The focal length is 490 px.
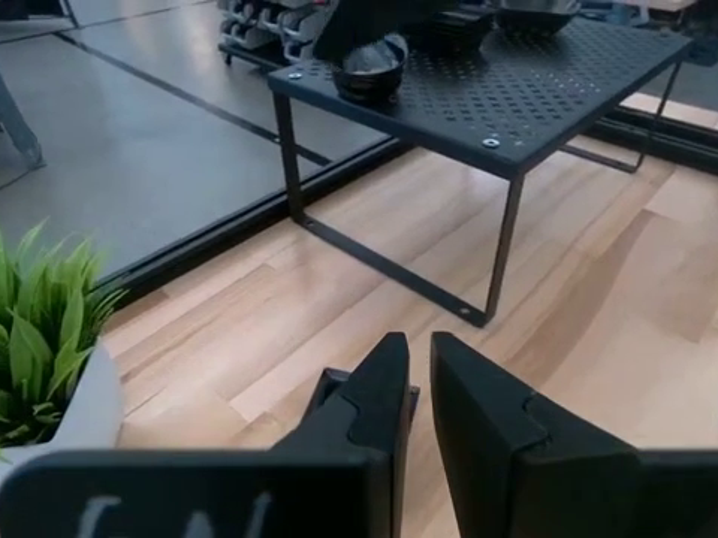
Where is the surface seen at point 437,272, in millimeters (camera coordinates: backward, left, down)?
(-399, -65, 3)

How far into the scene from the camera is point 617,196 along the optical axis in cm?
47.9

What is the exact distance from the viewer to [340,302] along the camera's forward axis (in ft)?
1.234

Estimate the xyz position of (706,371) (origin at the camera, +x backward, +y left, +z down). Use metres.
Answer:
(-0.313, -0.234, 0.069)

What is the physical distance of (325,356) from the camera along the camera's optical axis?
33.5 centimetres

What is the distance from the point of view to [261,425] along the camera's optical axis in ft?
0.970

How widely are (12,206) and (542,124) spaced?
237.8 cm

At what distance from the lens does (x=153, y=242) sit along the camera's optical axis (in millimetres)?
1854

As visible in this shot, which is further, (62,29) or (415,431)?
(62,29)

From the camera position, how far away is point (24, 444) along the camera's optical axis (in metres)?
0.213

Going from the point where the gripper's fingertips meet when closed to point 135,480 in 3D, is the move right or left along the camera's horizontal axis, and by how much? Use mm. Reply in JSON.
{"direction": "left", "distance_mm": 30}

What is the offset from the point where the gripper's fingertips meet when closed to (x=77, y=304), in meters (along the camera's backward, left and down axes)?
(-0.111, 0.140, -0.004)

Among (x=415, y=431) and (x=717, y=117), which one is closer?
(x=415, y=431)

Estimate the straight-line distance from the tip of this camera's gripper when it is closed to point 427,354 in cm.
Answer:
23.1

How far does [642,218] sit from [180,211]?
1.870 m

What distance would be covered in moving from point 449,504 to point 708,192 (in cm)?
43.6

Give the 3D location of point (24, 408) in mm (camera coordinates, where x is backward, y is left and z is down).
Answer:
(-210, 143, 60)

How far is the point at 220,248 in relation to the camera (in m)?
0.425

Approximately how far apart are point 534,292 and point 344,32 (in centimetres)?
24.0

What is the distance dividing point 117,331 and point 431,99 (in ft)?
0.919

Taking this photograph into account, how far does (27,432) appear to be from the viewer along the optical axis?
211 mm

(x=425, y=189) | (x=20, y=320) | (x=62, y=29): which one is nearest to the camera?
(x=20, y=320)

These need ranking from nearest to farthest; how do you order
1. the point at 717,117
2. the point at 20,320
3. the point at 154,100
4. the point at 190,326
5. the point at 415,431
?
the point at 20,320 → the point at 415,431 → the point at 190,326 → the point at 717,117 → the point at 154,100

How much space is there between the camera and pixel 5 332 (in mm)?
193

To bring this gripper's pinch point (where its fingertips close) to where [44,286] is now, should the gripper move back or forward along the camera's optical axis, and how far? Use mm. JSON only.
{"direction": "forward", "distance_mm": 104}

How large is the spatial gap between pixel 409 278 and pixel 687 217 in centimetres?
28.4

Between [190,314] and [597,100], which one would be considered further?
[190,314]
